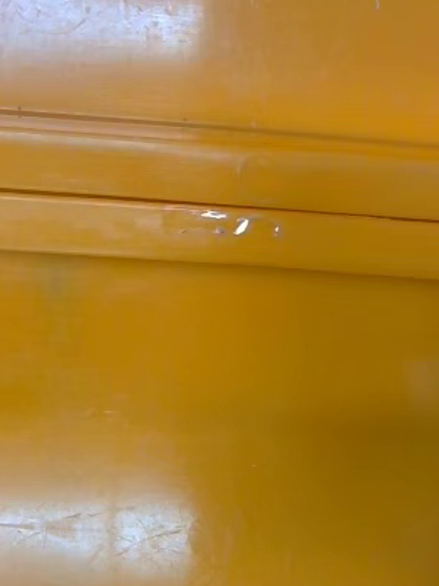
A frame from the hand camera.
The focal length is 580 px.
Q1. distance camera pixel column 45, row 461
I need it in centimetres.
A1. 24.1

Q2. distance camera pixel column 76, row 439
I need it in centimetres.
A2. 23.9

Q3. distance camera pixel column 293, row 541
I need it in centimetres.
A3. 25.0

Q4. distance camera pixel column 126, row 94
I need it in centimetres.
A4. 20.6

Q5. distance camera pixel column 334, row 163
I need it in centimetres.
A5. 14.9

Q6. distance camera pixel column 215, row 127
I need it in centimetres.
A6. 20.8

